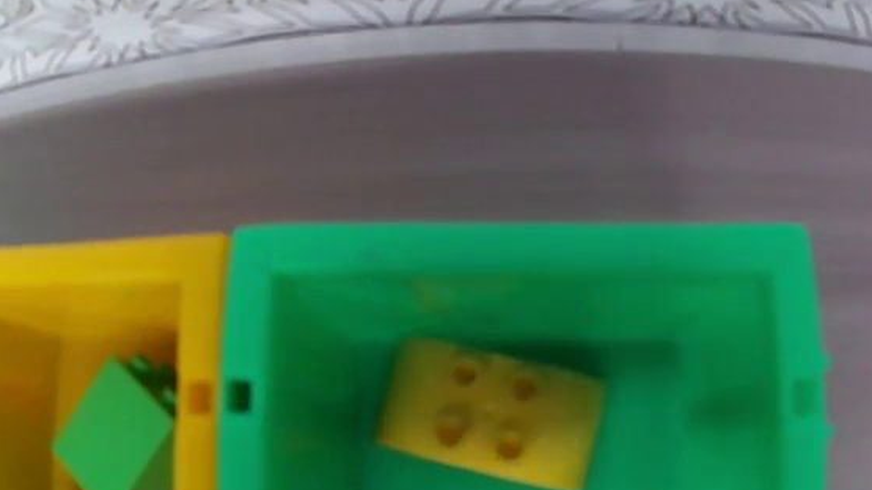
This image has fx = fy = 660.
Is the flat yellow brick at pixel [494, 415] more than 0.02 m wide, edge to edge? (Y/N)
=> Y
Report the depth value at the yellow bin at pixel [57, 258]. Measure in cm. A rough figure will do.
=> 14
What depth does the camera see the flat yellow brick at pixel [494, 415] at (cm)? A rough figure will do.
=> 17
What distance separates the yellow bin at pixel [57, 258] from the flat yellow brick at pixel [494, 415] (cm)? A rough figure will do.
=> 12
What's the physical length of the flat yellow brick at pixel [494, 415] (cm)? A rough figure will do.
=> 6
